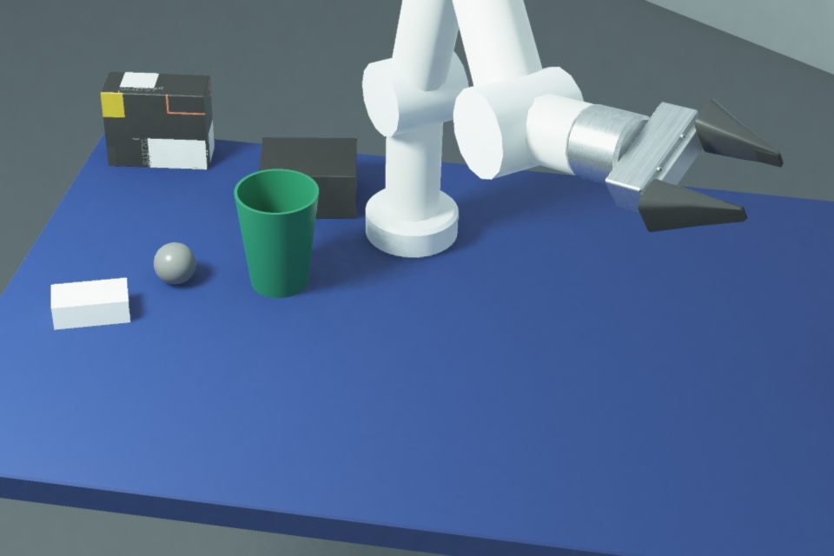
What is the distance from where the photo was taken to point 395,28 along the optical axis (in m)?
3.932

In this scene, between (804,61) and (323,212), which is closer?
(323,212)

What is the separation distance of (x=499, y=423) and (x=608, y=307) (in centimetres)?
21.8

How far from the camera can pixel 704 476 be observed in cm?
133.8

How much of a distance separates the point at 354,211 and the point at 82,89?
7.011 feet

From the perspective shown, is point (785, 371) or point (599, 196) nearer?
point (785, 371)

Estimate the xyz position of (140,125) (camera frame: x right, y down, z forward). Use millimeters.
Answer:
(-312, -172, 1699)

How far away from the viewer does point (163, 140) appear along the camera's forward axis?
1.709 meters

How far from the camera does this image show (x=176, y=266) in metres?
1.522

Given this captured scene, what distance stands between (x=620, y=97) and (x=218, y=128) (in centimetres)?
97.3

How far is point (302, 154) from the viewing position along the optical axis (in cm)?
165.9

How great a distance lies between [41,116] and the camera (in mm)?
3512

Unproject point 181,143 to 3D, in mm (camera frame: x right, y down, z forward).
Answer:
(-268, -152, 1712)

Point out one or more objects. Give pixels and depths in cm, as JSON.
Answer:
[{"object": "box", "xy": [321, 166], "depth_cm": 163.9}]

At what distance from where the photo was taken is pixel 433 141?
5.067ft

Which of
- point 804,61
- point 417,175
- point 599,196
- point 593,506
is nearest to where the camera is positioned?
point 593,506

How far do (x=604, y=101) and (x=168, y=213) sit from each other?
7.039ft

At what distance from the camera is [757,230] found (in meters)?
1.659
